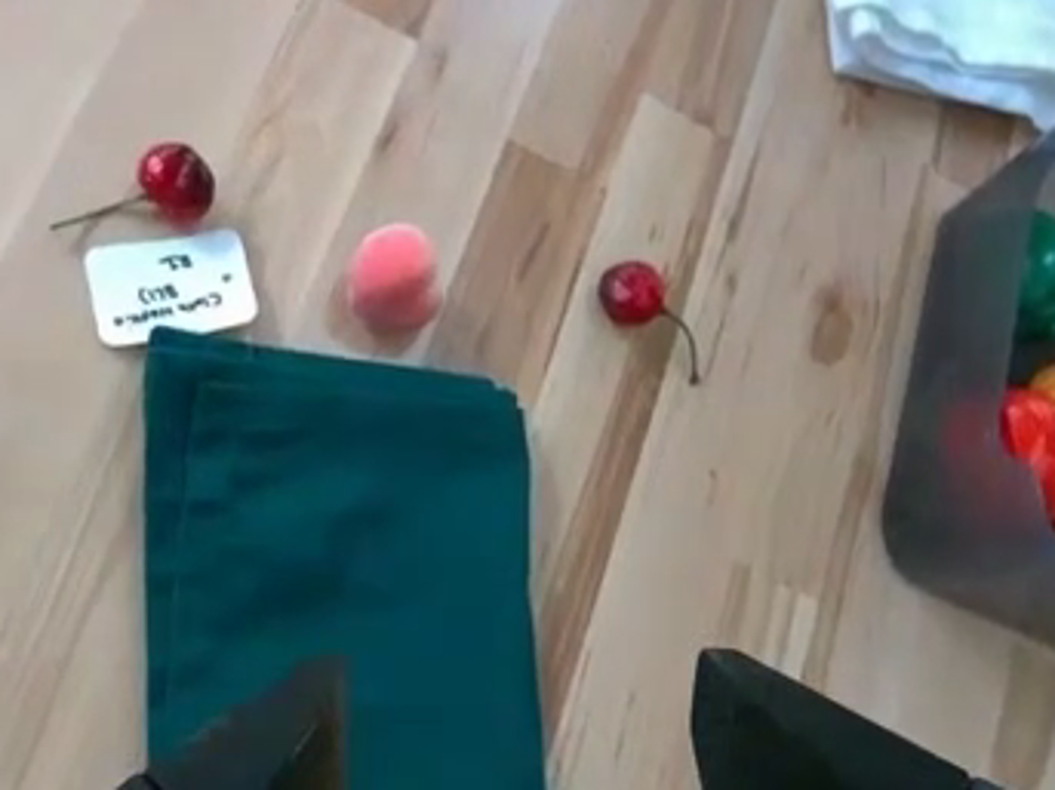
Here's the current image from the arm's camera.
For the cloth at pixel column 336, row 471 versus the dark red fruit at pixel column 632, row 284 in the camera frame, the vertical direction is down.
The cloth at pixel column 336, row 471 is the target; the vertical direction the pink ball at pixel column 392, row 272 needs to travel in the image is down.
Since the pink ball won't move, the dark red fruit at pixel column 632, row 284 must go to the left in the image to meet it.
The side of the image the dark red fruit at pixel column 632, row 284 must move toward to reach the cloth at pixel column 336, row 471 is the left.
